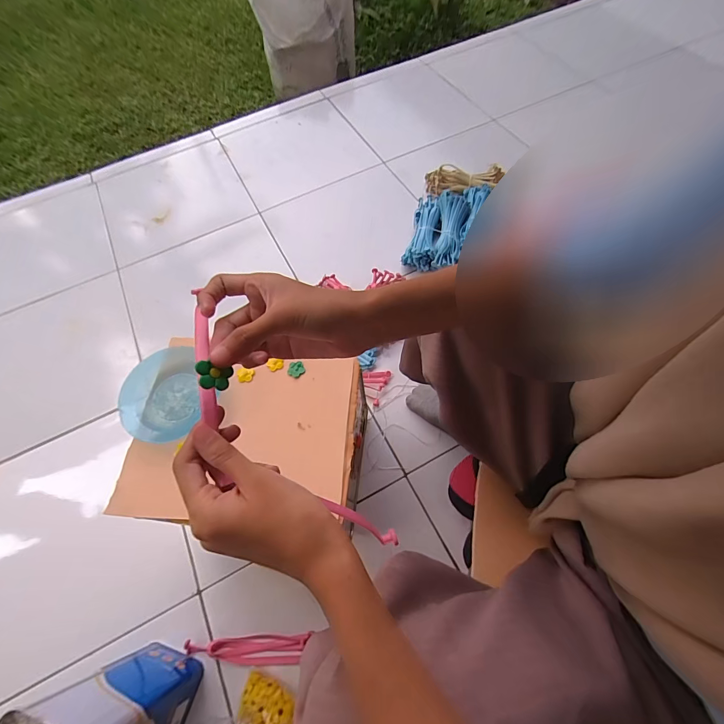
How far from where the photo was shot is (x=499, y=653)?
254 millimetres

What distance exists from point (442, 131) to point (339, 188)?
0.775 meters

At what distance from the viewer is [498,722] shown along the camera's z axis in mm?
223

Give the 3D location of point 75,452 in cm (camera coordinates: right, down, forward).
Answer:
(-56.9, 18.0, 70.1)

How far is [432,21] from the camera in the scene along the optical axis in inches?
64.72

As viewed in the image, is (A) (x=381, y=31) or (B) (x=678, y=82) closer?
(B) (x=678, y=82)

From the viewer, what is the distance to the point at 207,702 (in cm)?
51.9

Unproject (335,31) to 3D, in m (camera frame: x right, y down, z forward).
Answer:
(-0.099, -1.209, 1.293)

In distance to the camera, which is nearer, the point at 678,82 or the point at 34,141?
the point at 678,82

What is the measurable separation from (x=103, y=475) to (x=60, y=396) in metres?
0.207

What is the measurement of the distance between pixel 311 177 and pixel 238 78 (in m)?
0.967

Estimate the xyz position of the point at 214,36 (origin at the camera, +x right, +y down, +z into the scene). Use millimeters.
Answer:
(-757, -1670, 1811)

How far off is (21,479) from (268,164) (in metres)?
1.020

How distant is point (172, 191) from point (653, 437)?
133.9cm

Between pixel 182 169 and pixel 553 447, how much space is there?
4.061 feet

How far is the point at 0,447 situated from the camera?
2.305ft

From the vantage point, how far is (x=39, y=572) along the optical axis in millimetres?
625

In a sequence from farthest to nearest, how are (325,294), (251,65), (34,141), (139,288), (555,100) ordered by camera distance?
(251,65) → (34,141) → (555,100) → (139,288) → (325,294)

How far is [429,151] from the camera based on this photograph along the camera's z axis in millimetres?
1062

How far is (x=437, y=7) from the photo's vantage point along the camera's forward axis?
1600mm

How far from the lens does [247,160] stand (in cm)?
109.0

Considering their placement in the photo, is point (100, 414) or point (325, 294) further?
point (100, 414)

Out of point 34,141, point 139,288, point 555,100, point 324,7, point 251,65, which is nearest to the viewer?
point 139,288
